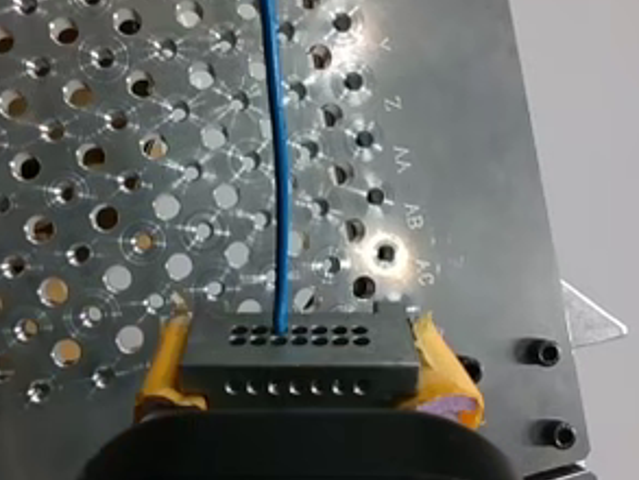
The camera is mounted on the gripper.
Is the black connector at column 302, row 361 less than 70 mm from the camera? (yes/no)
no
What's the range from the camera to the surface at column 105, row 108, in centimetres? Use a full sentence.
Measured from the camera, the surface at column 105, row 108 is 20.9 cm away.
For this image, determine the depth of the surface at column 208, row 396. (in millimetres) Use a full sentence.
The estimated depth of the surface at column 208, row 396 from the camera is 109 mm.
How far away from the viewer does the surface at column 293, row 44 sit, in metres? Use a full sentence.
The surface at column 293, row 44 is at a depth of 0.222 m.
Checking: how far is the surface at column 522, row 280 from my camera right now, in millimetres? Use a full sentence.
The range from the camera to the surface at column 522, row 280 is 239 mm.
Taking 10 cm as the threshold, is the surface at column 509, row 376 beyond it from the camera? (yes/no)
yes
